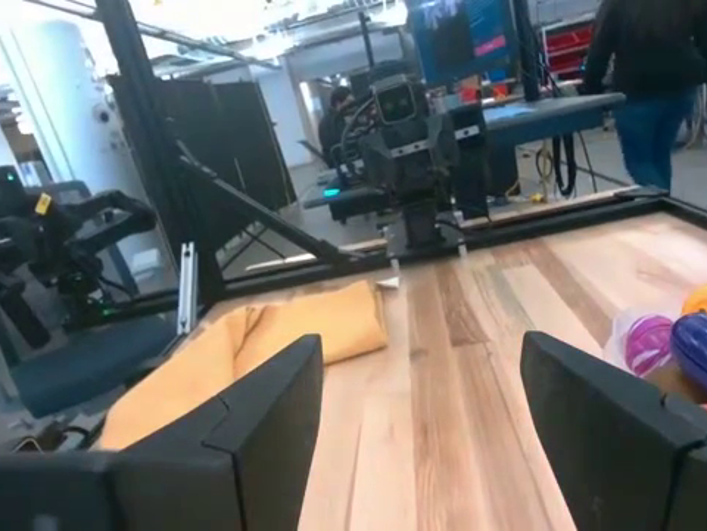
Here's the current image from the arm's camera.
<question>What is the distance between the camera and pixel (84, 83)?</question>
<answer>roughly 391.6 cm</answer>
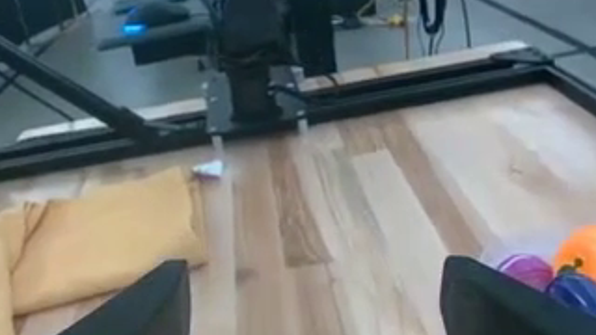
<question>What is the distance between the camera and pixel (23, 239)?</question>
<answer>roughly 57.7 cm</answer>
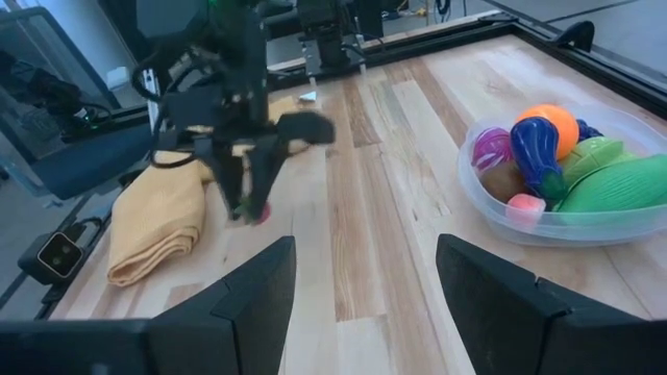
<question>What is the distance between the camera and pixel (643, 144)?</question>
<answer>roughly 36.8 cm</answer>
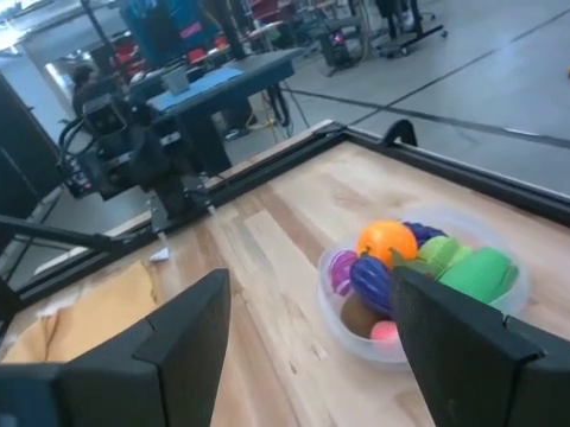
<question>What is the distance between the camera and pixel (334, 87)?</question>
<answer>roughly 470.6 cm</answer>
